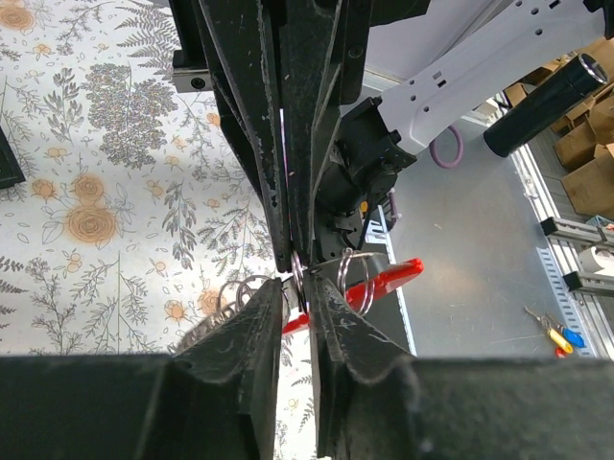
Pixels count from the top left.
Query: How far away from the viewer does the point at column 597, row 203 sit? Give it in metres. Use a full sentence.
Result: In this image, the depth of the point at column 597, row 203 is roughly 2.584 meters.
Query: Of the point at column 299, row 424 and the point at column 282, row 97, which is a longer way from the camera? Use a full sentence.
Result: Of the point at column 299, row 424 and the point at column 282, row 97, the camera is farther from the point at column 299, row 424.
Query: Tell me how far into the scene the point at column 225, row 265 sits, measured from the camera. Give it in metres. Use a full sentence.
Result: The distance between the lens and the point at column 225, row 265 is 0.444 meters.
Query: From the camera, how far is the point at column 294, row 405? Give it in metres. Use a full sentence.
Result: The distance between the lens and the point at column 294, row 405 is 0.404 meters.
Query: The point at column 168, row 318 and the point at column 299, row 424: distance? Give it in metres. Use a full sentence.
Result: In the real scene, the point at column 168, row 318 and the point at column 299, row 424 are separated by 0.163 meters, point to point.
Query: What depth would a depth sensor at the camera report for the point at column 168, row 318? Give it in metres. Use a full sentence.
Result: The point at column 168, row 318 sits 0.389 meters from the camera.
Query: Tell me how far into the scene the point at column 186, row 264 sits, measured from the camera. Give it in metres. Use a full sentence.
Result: Looking through the camera, the point at column 186, row 264 is about 0.424 meters away.
